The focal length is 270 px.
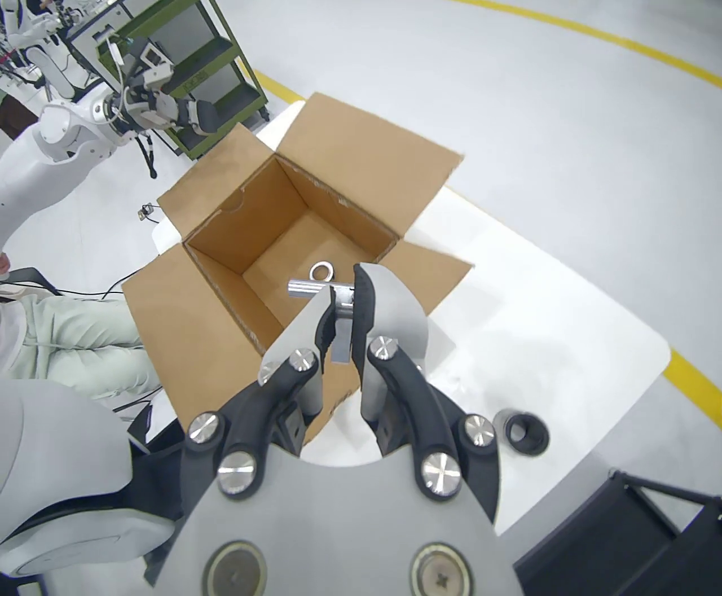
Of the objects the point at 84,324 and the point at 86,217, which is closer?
the point at 84,324

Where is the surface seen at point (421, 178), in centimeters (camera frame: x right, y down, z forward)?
(9.0, -13.9, 33.6)

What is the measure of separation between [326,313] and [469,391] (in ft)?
1.235

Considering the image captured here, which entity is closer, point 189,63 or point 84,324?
point 84,324

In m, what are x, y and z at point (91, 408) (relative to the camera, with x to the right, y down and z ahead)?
(-0.418, 0.196, 0.412)

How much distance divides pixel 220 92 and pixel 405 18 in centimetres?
146.2

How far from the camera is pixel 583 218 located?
1015 mm

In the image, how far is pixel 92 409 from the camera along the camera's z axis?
1.352 feet

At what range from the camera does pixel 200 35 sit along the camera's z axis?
1.473 meters

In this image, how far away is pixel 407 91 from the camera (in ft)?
5.085

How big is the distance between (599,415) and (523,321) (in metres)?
0.157

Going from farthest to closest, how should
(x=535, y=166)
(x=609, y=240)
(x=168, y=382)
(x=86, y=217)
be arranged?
1. (x=86, y=217)
2. (x=535, y=166)
3. (x=609, y=240)
4. (x=168, y=382)

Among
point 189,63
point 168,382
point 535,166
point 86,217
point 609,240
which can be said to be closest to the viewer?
point 168,382

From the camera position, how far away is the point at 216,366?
13.52 inches

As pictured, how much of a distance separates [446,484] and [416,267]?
0.257 meters

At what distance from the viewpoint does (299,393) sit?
0.261ft

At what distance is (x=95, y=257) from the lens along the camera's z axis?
175.4 centimetres

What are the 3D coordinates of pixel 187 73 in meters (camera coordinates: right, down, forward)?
(-0.908, -1.205, 1.429)

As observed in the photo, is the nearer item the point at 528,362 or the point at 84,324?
the point at 528,362

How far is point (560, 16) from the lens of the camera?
1.439m

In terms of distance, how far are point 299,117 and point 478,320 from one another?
461 mm

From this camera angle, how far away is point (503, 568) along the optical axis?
0.048 m
